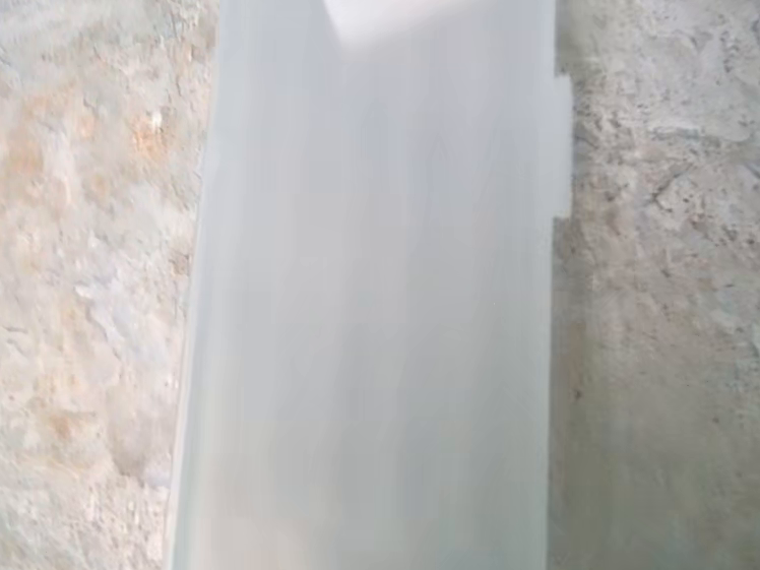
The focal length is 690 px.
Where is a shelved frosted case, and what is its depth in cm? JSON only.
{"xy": [361, 442], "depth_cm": 14.1}
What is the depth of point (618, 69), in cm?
13.5
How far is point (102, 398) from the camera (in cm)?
17.0
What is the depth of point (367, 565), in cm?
13.7
